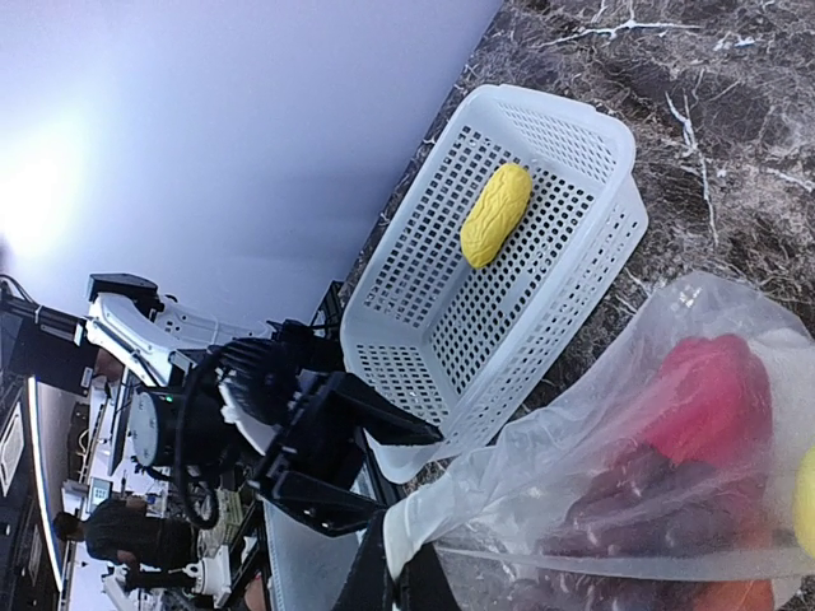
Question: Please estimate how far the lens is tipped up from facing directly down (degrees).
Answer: 60

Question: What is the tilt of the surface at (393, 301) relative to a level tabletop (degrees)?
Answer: 72

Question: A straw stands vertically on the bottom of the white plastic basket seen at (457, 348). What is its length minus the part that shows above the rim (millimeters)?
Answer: 99

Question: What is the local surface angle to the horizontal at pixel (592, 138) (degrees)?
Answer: 76

